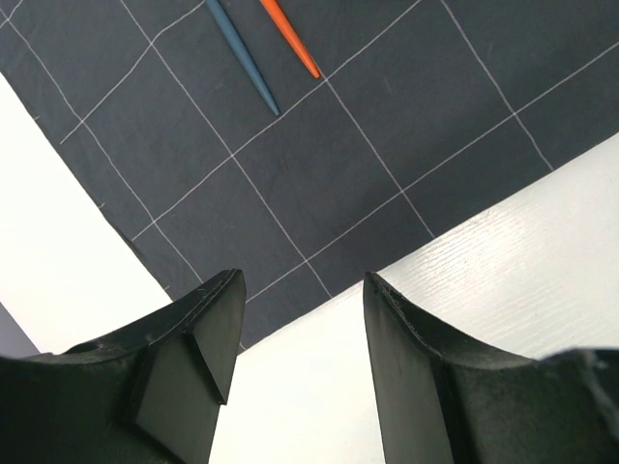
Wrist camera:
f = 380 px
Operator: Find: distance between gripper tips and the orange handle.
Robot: about 192 millimetres
